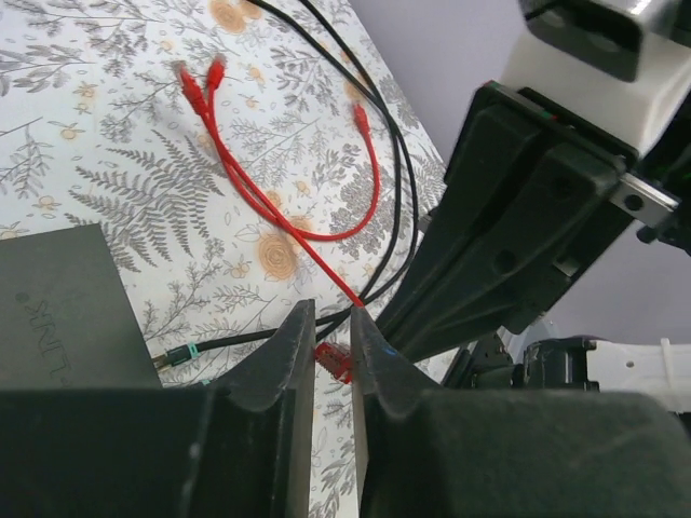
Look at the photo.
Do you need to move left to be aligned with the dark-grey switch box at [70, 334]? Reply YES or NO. YES.
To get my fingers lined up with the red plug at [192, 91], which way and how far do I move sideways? Left 12.9cm.
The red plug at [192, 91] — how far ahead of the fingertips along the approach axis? 27.6cm.
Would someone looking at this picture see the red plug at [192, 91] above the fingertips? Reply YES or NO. YES.
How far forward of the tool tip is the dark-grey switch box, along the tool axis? 4.4cm.
